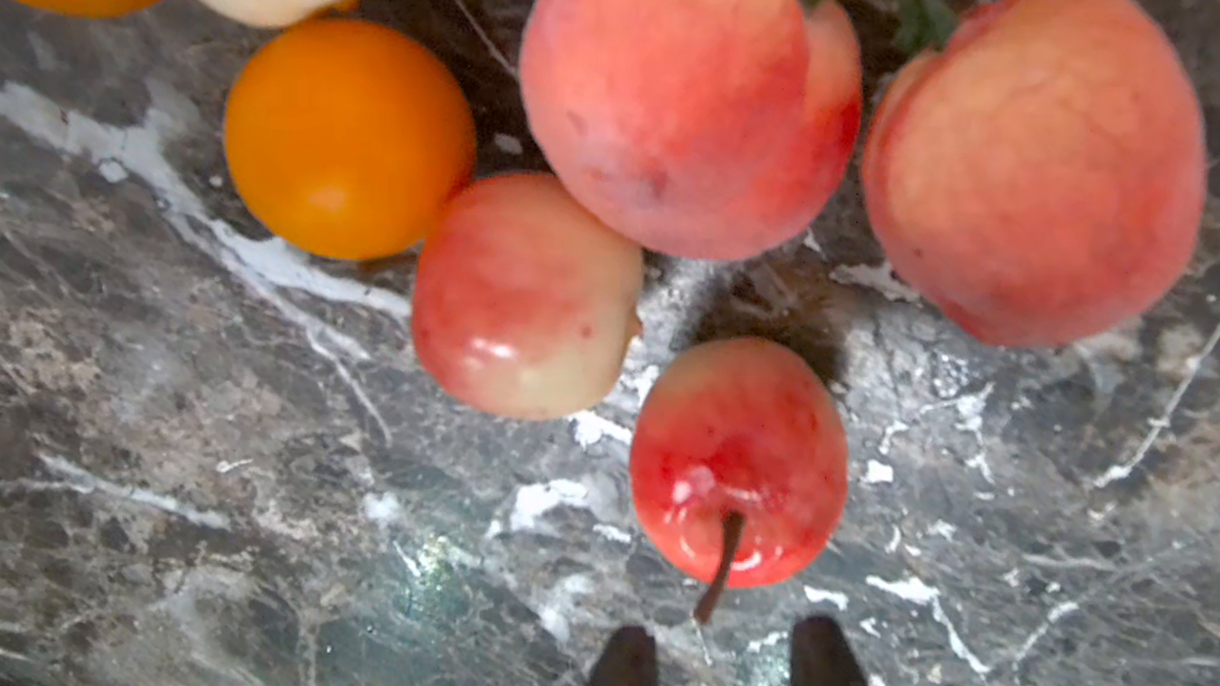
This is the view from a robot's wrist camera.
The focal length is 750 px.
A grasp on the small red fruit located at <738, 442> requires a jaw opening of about 3.3 cm.
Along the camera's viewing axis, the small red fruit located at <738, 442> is 10.7 cm out.
